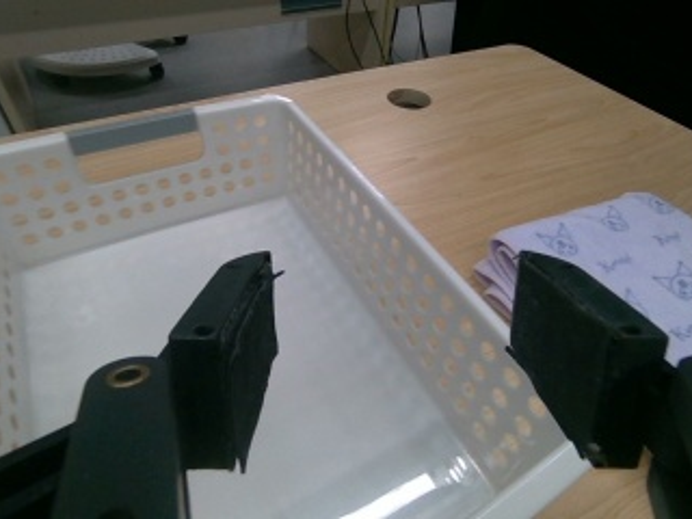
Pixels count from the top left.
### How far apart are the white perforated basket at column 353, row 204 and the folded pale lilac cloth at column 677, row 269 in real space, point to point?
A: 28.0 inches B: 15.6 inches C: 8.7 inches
C

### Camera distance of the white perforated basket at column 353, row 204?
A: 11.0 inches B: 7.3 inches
A

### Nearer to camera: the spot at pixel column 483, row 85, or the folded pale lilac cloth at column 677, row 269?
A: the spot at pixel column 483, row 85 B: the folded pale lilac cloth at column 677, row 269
B

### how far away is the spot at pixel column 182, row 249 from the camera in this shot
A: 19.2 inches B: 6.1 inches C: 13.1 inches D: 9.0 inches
C

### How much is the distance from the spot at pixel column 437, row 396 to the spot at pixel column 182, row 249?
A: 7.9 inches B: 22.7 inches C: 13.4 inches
A

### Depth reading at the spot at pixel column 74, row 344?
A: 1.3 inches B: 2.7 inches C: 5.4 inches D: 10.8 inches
D

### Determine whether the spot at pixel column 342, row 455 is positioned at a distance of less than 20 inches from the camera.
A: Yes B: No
A

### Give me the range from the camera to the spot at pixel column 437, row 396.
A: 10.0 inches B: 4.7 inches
A

